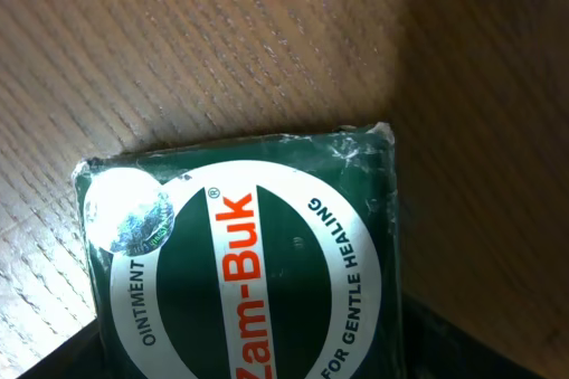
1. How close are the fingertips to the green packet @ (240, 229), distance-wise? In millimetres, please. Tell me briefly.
The fingertips are 39 millimetres from the green packet.
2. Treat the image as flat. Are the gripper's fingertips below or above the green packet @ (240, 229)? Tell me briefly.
In the image, the gripper's fingertips are below the green packet @ (240, 229).
